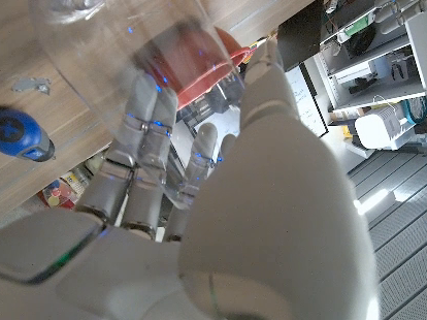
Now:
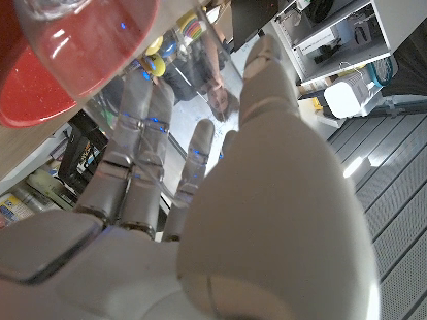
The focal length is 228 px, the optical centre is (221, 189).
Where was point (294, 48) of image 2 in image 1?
[330, 76]
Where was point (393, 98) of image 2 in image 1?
[426, 136]
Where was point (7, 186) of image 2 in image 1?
[73, 165]
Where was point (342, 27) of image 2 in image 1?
[380, 63]
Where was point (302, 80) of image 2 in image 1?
[335, 107]
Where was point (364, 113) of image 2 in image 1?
[394, 146]
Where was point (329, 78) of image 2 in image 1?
[362, 109]
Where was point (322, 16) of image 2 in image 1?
[361, 50]
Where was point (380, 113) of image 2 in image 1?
[411, 149]
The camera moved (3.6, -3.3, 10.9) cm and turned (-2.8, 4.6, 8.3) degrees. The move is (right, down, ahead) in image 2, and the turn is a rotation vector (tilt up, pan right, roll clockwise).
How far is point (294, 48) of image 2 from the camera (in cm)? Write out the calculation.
In image 1: (330, 76)
Lens distortion: small, but non-square pixels can throw off triangulation
Depth ≈ 221.1 cm
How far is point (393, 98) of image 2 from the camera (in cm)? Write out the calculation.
In image 1: (426, 136)
Lens distortion: small, but non-square pixels can throw off triangulation
Depth ≈ 232.3 cm
